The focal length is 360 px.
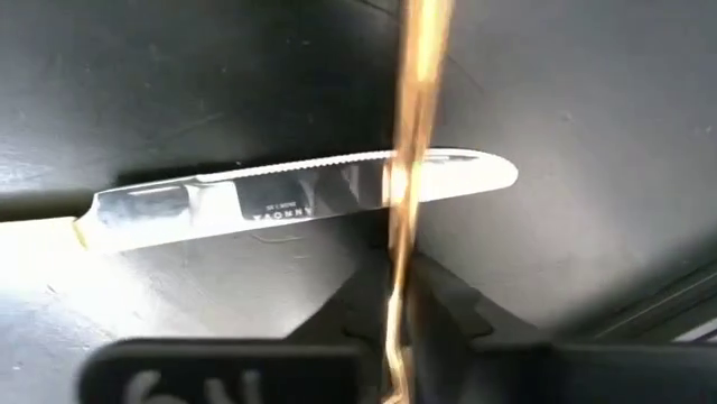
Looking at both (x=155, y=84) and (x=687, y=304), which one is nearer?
(x=155, y=84)

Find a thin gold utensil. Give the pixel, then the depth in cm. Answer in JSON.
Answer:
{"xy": [406, 168], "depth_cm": 9.2}

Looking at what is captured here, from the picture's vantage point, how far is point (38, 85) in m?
0.067

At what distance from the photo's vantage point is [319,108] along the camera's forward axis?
0.261 feet

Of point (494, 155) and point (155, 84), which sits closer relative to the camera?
point (155, 84)

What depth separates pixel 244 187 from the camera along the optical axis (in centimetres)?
8.6

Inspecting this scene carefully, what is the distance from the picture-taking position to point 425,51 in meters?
0.077

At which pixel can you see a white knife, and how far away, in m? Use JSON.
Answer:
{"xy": [281, 200], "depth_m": 0.090}

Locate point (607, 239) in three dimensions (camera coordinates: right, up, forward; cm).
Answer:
(8.3, -1.3, 12.5)

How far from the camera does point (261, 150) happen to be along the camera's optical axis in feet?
0.271

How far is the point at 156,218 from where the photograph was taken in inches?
3.37

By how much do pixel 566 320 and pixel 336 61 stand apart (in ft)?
0.462

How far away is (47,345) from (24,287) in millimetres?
24

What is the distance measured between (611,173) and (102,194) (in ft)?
0.441

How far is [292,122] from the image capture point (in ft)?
0.264

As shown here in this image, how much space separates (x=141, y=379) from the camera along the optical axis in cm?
3.6

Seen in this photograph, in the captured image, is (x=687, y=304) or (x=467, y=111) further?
(x=687, y=304)

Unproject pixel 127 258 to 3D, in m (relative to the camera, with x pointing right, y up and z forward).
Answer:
(-0.061, -0.014, 0.092)

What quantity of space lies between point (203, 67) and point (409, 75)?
0.042m
